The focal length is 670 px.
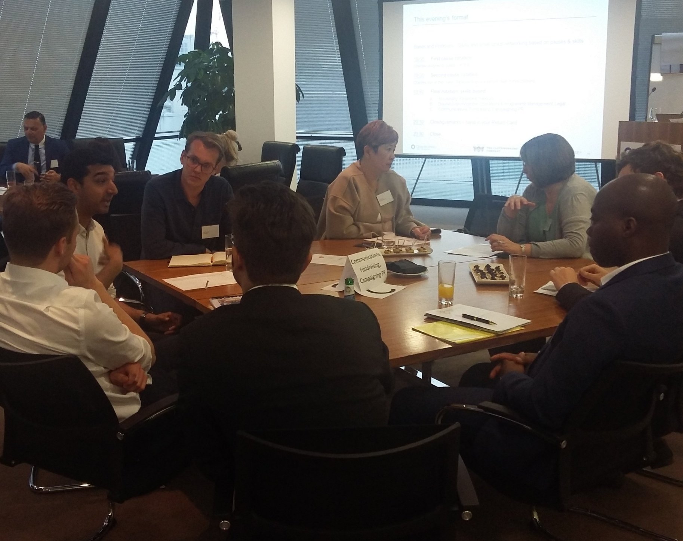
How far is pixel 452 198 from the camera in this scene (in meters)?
8.28

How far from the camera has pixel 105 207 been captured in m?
3.09

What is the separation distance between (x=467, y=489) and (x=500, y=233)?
2.34m

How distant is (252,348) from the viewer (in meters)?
1.47

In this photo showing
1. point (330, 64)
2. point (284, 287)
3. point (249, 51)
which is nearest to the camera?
point (284, 287)

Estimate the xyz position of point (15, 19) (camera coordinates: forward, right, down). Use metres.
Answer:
(6.95, -3.36, -2.59)

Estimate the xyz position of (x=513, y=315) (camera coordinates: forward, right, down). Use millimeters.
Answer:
(2500, 636, 168)

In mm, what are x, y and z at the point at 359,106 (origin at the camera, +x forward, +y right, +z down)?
(8219, 219, -1998)

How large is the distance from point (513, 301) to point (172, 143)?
25.0 ft

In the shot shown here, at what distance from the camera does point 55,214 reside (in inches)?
75.3

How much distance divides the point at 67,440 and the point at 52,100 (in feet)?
22.0

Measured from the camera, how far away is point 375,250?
2.86 metres

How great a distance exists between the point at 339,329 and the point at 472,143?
5.09 metres

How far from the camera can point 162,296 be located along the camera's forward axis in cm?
342

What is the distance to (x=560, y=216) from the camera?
3.44m

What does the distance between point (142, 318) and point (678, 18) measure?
6.09m

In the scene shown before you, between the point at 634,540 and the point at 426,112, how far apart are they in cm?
476

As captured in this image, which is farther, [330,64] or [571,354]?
[330,64]

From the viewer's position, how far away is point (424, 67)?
6.30m

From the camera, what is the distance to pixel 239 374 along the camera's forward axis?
4.86 ft

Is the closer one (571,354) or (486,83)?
(571,354)

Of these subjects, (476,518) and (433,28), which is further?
(433,28)

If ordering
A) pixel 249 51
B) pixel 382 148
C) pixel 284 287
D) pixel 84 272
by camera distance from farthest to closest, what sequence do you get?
pixel 249 51 > pixel 382 148 > pixel 84 272 > pixel 284 287
